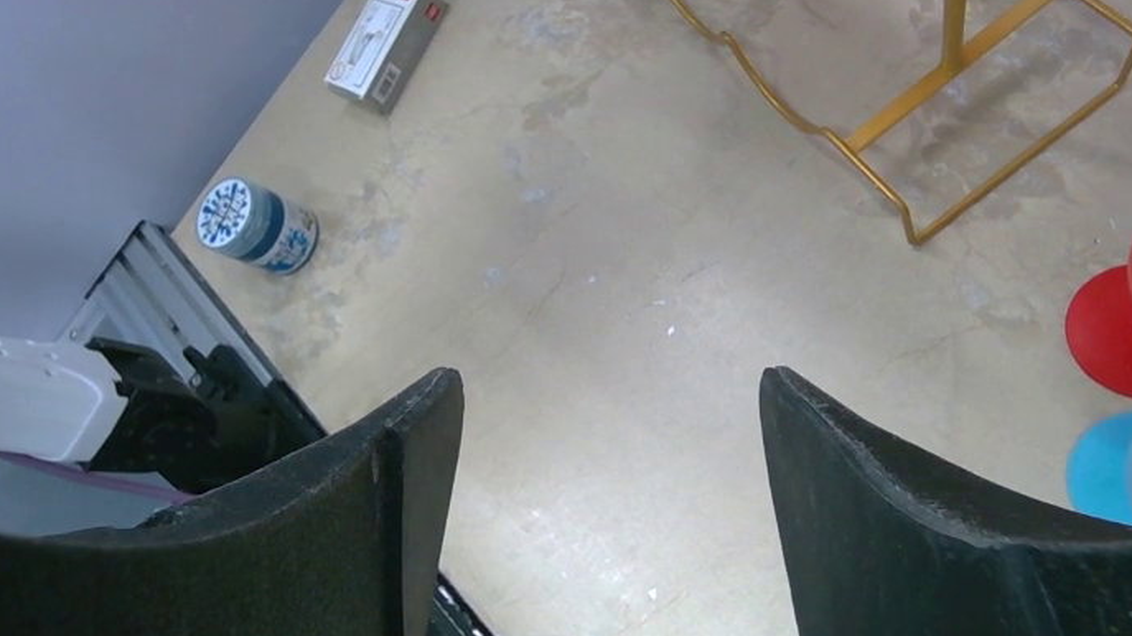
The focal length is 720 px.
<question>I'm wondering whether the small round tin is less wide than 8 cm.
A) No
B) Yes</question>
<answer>B)</answer>
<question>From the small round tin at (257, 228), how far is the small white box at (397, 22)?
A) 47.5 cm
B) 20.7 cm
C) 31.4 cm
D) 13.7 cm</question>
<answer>B)</answer>
